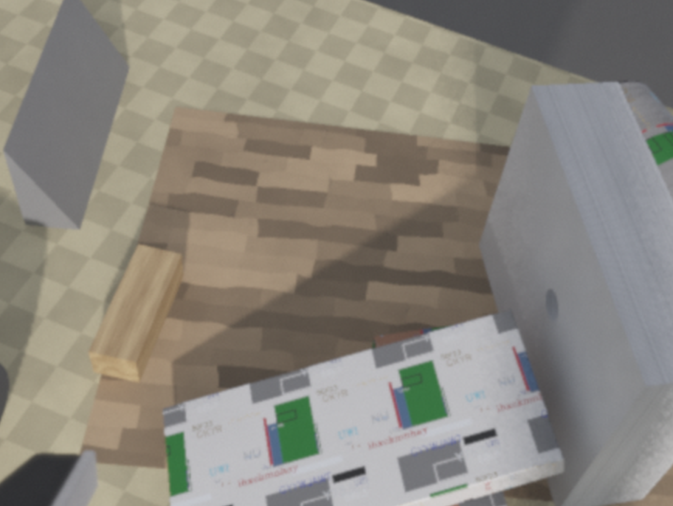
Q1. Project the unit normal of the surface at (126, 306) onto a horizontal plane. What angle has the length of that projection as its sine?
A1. 0 degrees

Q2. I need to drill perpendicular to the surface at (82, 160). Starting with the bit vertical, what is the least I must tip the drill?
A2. 65 degrees

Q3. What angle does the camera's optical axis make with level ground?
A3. 55 degrees

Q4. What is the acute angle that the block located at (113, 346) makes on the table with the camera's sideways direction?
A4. 77 degrees

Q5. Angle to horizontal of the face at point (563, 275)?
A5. 90 degrees

